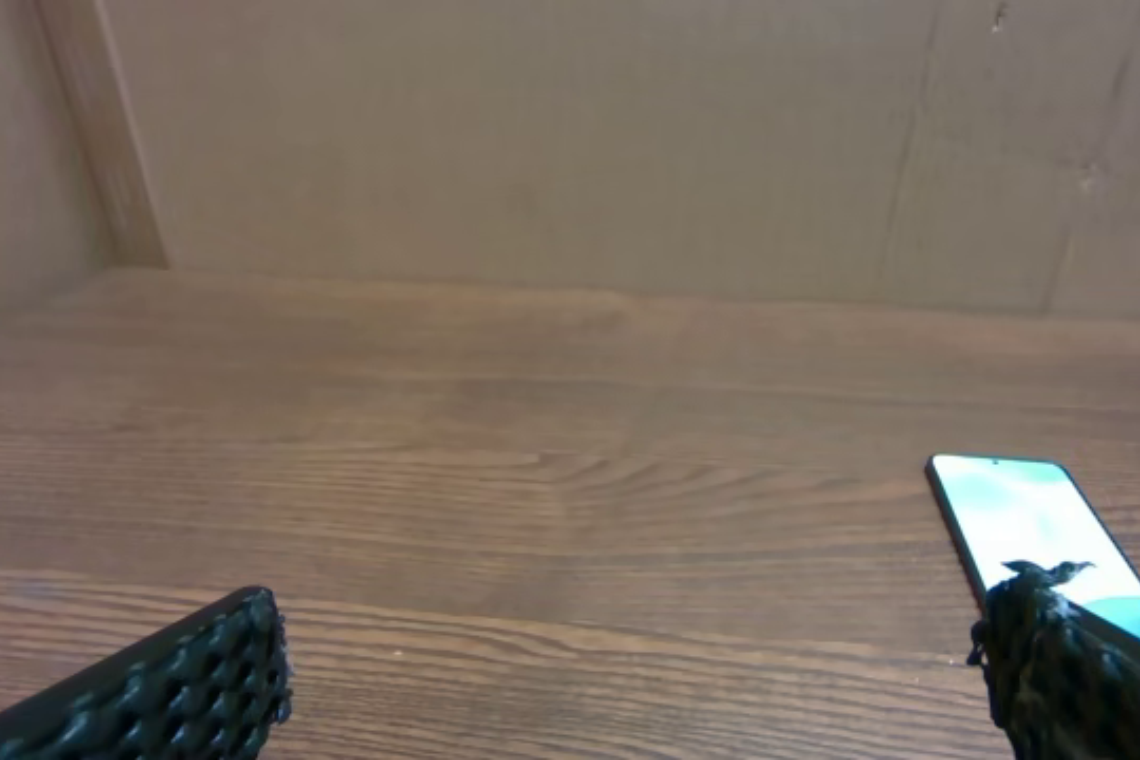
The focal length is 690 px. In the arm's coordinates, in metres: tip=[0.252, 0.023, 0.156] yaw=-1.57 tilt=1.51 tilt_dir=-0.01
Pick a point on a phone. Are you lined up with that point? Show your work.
Phone: pixel (1020, 516)
Spot straight below the gripper: below the picture
Offset right in the picture ≈ 0.217 m
Offset up in the picture ≈ 0.207 m
Picture right, in the arm's axes = (cos(yaw), sin(yaw)) = (cos(-1.57), sin(-1.57)) = (0.001, -1.000)
Picture up, in the arm's axes = (-sin(yaw), cos(yaw)) = (1.000, 0.001)
Move = offset right * picture right + offset up * picture up = 0.217 * (0.001, -1.000) + 0.207 * (1.000, 0.001) = (0.207, -0.217) m
Target = tip + move = (0.252, 0.023) + (0.207, -0.217) = (0.459, -0.194) m
Length of the move = sqrt(0.207^2 + (-0.217)^2) = 0.300 m
Lined up (within 0.02 m)? 0.300 >= 0.02, so no
